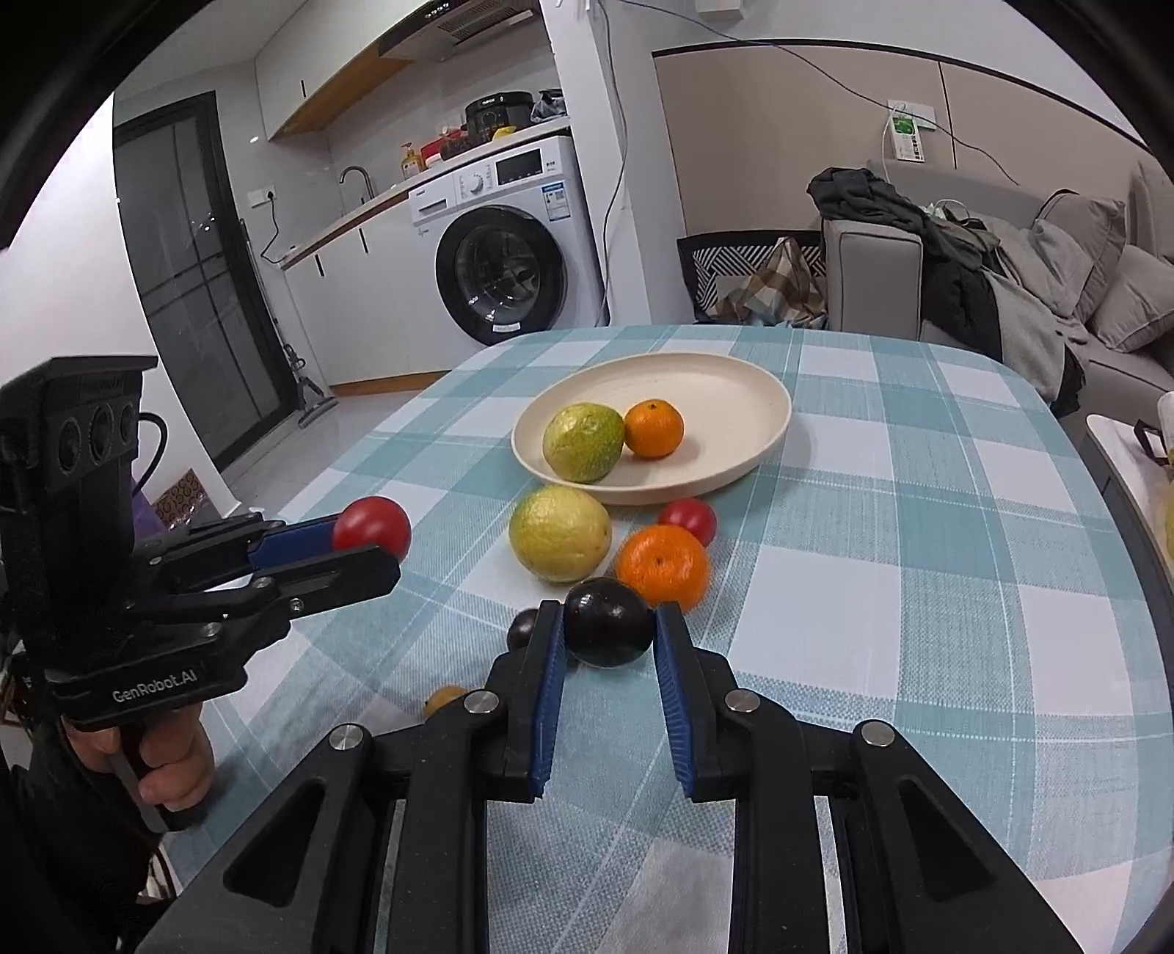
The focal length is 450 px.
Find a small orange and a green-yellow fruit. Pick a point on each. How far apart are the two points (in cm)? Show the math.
Small orange: pixel (662, 561), depth ≈ 18.7 cm
Green-yellow fruit: pixel (560, 531), depth ≈ 20.4 cm
Difference across the image ≈ 4.6 cm
Depth difference = 20.4 − 18.7 = 1.7 cm
Distance = √(difference across the image² + depth difference²) = √(4.6² + 1.7²) = 4.9 cm
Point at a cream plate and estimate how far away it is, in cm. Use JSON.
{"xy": [735, 409], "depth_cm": 32.7}
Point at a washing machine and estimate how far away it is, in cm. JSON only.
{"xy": [503, 230], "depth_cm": 110.8}
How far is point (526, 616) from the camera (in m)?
0.189
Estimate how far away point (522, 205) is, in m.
1.046
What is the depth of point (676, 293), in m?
1.407
